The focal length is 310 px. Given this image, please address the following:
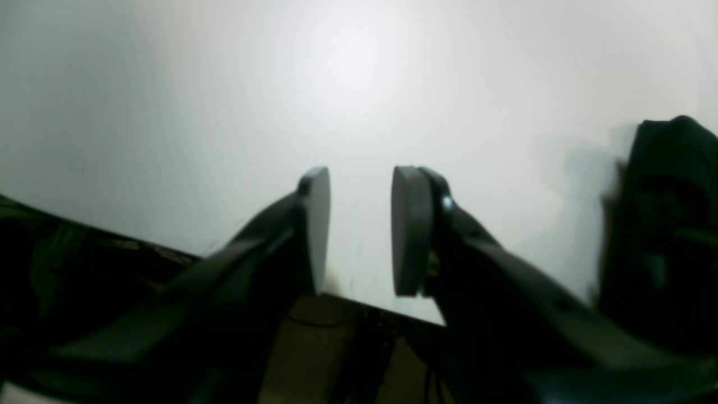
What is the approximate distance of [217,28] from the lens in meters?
0.185

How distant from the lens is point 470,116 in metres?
0.212

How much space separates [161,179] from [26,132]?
0.076m

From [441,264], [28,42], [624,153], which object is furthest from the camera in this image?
[624,153]

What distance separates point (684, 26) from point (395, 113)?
0.265 metres

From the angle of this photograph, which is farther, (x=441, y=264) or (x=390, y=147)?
(x=390, y=147)

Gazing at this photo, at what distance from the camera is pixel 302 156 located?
19.2 cm

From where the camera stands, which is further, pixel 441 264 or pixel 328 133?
pixel 328 133

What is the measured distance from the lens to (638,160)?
0.231 meters

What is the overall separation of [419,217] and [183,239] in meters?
0.154

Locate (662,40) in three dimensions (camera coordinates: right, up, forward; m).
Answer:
(0.241, 0.134, 0.242)

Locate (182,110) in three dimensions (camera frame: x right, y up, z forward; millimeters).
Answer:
(-109, 57, 181)

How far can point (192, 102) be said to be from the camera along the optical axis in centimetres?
18.2

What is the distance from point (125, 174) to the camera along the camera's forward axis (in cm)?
17.5

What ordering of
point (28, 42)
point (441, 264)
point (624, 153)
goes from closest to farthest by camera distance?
point (441, 264)
point (28, 42)
point (624, 153)

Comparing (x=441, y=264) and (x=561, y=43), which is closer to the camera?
(x=441, y=264)

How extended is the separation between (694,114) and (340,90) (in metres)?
0.292

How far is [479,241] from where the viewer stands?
81 mm

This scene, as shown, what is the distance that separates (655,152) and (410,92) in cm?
19.2

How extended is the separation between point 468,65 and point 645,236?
0.180m

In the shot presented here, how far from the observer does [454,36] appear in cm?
21.1

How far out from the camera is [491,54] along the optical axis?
0.706ft

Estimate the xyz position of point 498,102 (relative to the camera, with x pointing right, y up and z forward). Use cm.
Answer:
(9.4, 7.3, 21.6)
